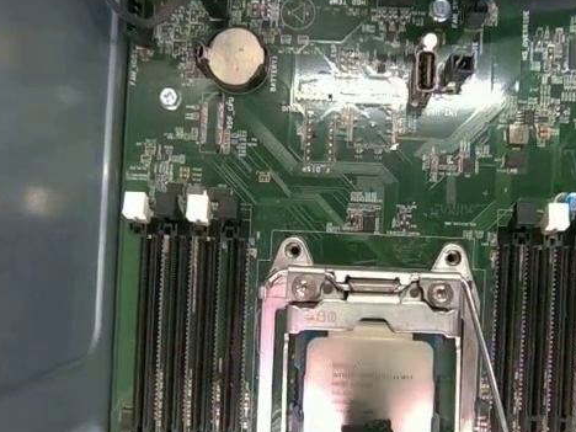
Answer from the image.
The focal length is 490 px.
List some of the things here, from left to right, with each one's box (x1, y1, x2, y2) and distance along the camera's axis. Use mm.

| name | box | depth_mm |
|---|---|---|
| metal screw | [159, 87, 181, 111] | 172 |
| metal screw | [292, 276, 318, 300] | 166 |
| metal screw | [430, 283, 453, 305] | 166 |

